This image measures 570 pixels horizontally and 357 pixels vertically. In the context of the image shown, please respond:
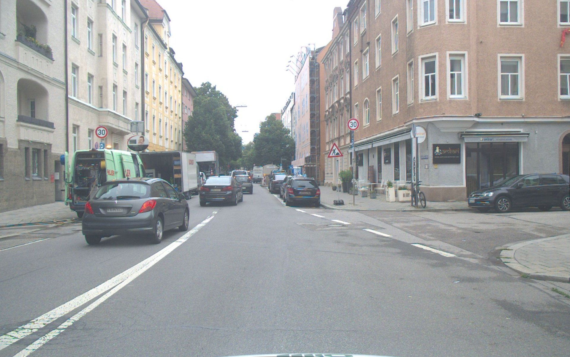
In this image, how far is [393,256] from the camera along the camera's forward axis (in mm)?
9282

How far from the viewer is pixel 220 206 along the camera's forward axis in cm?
2418

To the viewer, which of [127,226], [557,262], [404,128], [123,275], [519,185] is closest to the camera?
[123,275]

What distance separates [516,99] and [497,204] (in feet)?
24.9

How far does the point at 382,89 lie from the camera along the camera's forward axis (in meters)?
31.5

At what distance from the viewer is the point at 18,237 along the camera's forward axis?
514 inches

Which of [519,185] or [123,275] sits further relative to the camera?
[519,185]

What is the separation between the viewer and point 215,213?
19.6 metres

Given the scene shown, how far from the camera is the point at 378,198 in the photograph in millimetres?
26642

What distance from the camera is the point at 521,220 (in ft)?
50.0

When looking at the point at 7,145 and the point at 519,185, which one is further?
the point at 7,145

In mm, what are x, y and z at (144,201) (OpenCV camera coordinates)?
(-3200, 544, 10579)

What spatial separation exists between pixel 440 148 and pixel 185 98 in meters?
62.3

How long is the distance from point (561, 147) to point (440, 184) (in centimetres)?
631

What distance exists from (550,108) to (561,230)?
41.8ft

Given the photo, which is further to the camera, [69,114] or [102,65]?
[102,65]

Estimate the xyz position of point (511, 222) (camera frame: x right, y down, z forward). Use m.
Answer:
(6.75, 1.37, 14.59)

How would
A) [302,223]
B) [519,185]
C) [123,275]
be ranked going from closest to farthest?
1. [123,275]
2. [302,223]
3. [519,185]

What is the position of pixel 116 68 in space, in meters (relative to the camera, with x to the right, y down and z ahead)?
(-13.12, -7.73, 36.34)

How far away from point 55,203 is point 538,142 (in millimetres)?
25440

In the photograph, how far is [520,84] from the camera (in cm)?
2363

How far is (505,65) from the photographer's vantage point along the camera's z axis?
23.8m

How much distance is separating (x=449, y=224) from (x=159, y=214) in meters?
8.57
